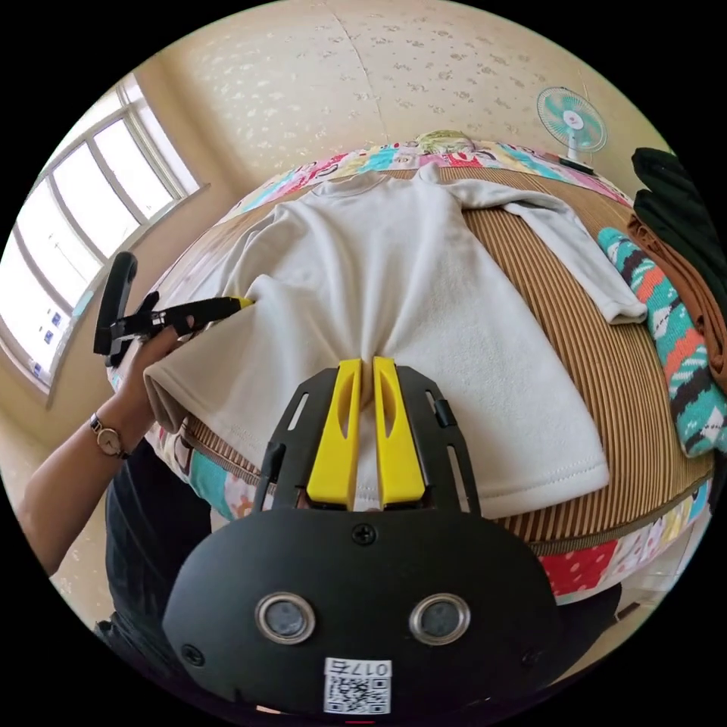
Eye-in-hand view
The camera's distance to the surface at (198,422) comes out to 16.9 cm.
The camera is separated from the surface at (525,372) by 11.7 cm.
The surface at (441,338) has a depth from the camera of 14.4 cm.
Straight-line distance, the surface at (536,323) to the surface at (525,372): 4.5 cm.
